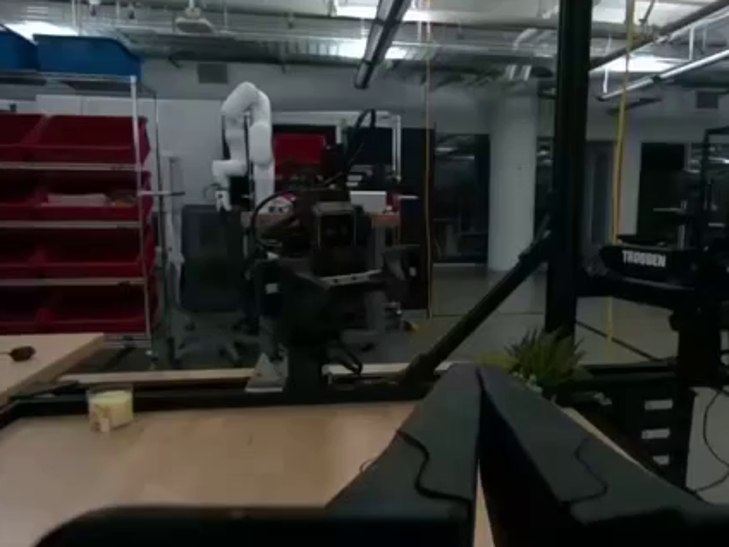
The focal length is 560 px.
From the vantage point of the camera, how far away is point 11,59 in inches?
122.27

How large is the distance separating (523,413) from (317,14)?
4.267 m

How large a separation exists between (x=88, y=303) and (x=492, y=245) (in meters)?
3.041

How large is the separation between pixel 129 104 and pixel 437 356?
3097 mm

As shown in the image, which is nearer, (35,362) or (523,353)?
(523,353)

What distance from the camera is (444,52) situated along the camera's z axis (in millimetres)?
4327

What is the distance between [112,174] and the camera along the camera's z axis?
9.675 ft

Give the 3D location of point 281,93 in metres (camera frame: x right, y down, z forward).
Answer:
(-0.636, -1.400, 4.492)

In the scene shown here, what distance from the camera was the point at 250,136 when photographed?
7.857 feet

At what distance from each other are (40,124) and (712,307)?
3126mm

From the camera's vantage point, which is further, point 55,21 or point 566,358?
point 55,21

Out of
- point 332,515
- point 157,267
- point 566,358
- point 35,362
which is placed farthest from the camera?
point 157,267

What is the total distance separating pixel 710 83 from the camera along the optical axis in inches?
168.61

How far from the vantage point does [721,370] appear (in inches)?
29.44

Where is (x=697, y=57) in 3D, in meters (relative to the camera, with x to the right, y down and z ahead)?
(2.581, -1.679, 4.102)

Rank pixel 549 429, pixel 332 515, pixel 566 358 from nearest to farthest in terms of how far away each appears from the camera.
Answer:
1. pixel 332 515
2. pixel 549 429
3. pixel 566 358

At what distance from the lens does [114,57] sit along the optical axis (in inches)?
123.60

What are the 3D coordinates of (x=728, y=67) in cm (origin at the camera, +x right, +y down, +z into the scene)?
(293.1, -166.2, 423.0)

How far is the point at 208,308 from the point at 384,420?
2817 mm

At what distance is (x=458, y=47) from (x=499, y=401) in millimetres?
4602

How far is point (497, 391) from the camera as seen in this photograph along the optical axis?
0.290ft

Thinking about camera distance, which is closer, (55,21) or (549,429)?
(549,429)

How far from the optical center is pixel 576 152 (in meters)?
0.730
